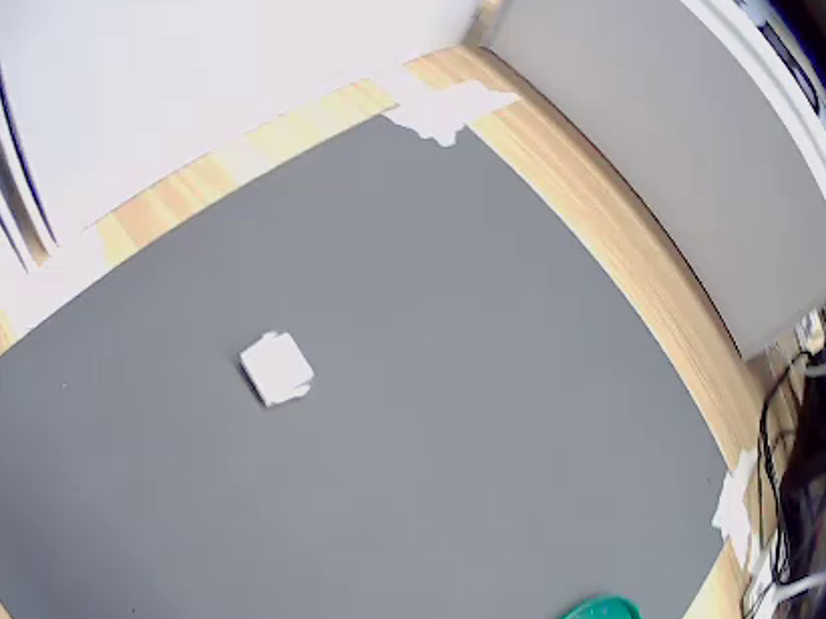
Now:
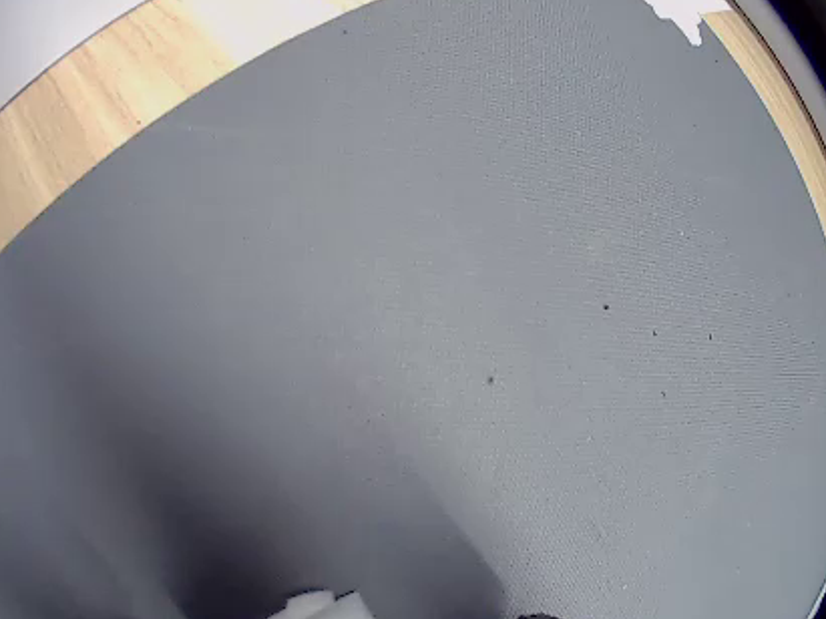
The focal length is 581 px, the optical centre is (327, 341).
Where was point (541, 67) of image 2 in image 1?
[349, 181]
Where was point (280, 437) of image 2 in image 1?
[259, 292]
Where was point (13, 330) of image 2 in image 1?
[163, 264]
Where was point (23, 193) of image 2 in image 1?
[165, 221]
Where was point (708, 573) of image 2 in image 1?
[462, 371]
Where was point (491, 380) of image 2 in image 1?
[325, 278]
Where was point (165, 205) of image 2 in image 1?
[221, 229]
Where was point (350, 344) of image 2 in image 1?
[280, 267]
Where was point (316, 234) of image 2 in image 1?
[269, 238]
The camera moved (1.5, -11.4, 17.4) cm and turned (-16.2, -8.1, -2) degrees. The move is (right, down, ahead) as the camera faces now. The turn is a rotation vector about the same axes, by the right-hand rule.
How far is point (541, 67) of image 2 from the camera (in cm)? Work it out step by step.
Match in image 1: (349, 181)
Lens distortion: too large to triangulate
Depth ~ 9.3 cm
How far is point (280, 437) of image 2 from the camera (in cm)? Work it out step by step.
Match in image 1: (259, 292)
Lens distortion: small
Without the rotation = (259, 292) rotated by (16.2, 8.1, 2) degrees = (345, 117)
Parallax in y = 117 - 437 = -320 px
Pixels from centre = 117 - 341 = -224 px
Depth = (focal length * move down - pixels from centre * move ahead) / parallax = (581 * (-11.4) - (-224) * 17.4) / (-320) = (-6623.4 - (-3897.6)) / (-320) = -2725.8 / (-320) = 8.5 cm
